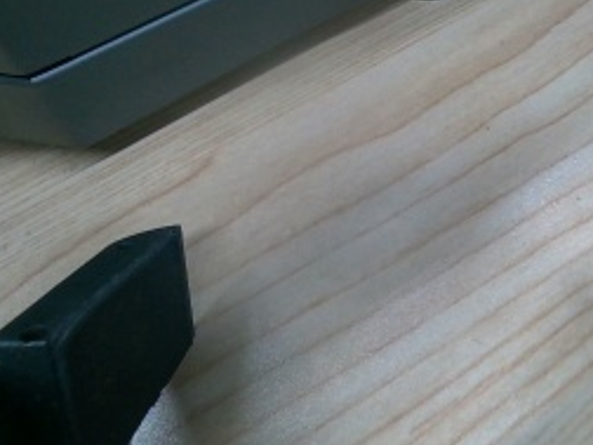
Q: Camera-to-point (401, 279) range, in centimetres? No need to be exact.
A: 15 cm
Q: How far is point (528, 262) to point (387, 434), in centimetres? No need to be exact.
A: 6 cm
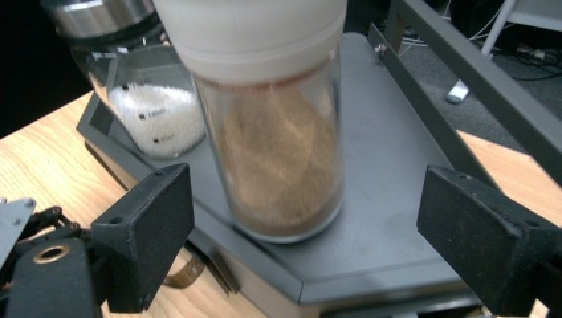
Q: Camera-to-point (39, 220) range, in centimetres? No need to be exact.
A: 28 cm
Q: How far is point (163, 298) to point (84, 204), in centimetres? No need to be exact.
A: 17 cm
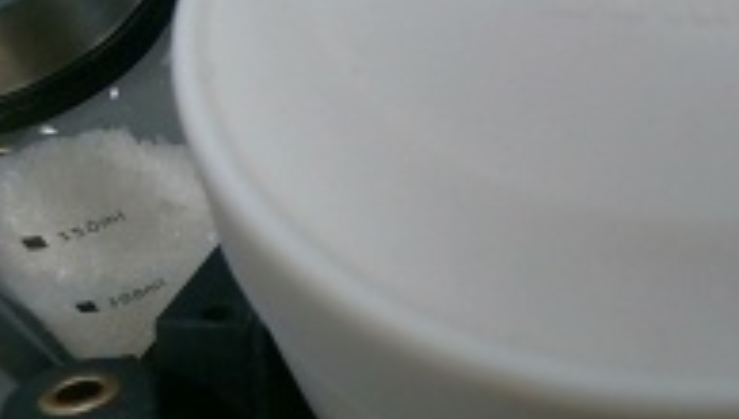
Q: Camera-to-point (302, 74) range, in centimetres? No need to be exact.
A: 6 cm
Q: How far is point (253, 340) to point (291, 97), in centimetres? No need to be exact.
A: 3 cm
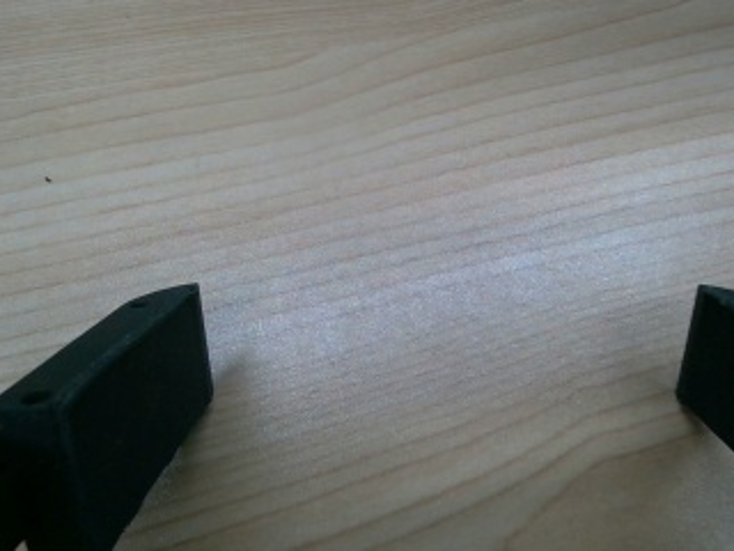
Q: Camera-to-point (464, 42) range, in centimetres? No need to be exact.
A: 18 cm
Q: How far is point (453, 184) to point (464, 42), in centimetres? No need to be exact.
A: 6 cm
